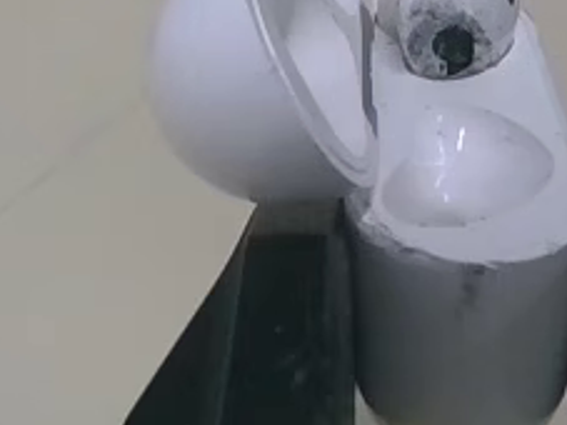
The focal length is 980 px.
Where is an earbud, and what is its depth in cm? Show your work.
Pixel: (450, 3)
Endpoints: (380, 1), (515, 1)
Span in pixels = 515 - 380 = 135 px
True span ~ 1.3 cm
Distance from the camera = focal length * true span / span in pixels = 980 * 1.3 / 135 = 9.4 cm
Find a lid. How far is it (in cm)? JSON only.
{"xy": [261, 41], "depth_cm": 7.3}
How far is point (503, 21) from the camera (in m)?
0.09
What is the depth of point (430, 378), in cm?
7.8
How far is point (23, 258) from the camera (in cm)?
24.1
